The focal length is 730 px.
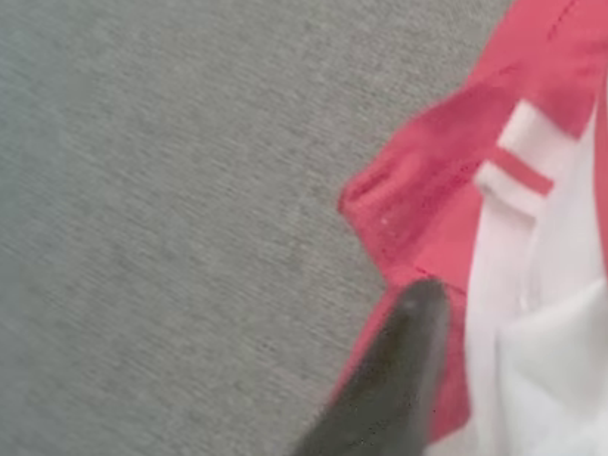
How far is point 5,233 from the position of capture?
0.23 meters

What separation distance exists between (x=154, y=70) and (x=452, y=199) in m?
0.10

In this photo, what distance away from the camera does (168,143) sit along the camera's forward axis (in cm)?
20.4

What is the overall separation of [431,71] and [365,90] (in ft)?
0.06

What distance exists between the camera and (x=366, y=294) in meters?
0.16

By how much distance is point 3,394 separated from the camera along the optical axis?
0.22 m

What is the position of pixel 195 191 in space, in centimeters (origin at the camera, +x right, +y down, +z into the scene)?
(-2.5, -0.9, 19.6)

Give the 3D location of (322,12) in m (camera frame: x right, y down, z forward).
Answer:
(0.005, -0.054, 0.190)

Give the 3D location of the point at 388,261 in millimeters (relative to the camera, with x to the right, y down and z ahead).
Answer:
(18, 7, 160)

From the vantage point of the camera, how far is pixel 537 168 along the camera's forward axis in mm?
132

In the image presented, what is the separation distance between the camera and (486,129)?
0.15 meters

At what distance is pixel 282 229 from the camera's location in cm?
18.0

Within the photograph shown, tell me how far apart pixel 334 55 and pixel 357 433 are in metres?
0.12

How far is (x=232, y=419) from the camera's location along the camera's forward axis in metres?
0.18

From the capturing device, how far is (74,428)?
7.97 inches

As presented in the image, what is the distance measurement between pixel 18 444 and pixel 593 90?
168 mm

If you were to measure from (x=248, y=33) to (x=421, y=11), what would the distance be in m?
0.05

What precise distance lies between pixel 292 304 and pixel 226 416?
3.0cm
